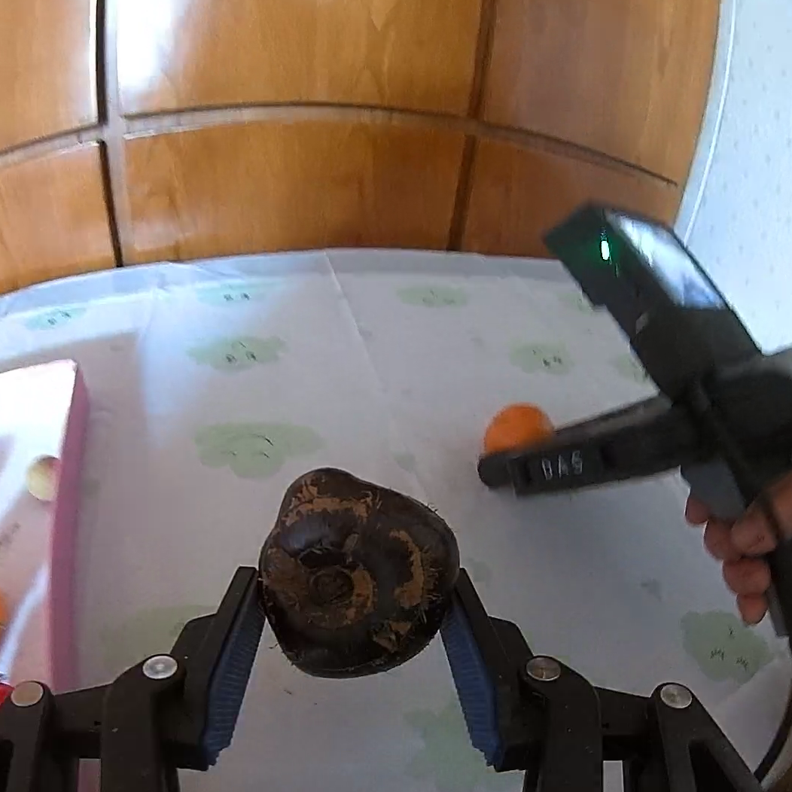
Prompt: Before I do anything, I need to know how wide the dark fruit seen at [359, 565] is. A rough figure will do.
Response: Approx. 4 cm

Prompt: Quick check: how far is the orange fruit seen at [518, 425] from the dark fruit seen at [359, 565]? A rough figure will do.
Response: Approx. 17 cm

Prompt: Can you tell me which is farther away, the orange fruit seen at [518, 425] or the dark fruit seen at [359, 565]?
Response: The orange fruit

